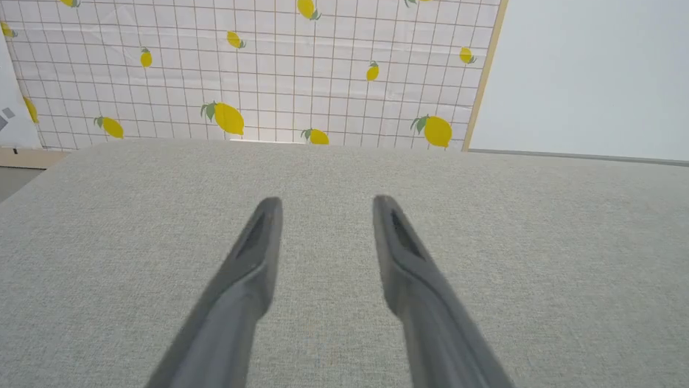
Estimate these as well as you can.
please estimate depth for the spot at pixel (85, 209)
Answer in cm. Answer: 32.8 centimeters
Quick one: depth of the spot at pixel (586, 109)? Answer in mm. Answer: 1211 millimeters
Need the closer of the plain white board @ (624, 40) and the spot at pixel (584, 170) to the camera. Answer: the spot at pixel (584, 170)
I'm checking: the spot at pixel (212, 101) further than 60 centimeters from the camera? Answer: yes
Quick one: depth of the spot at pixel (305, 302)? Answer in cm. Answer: 25.7 centimeters
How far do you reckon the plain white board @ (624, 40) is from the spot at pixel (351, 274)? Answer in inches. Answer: 50.3 inches
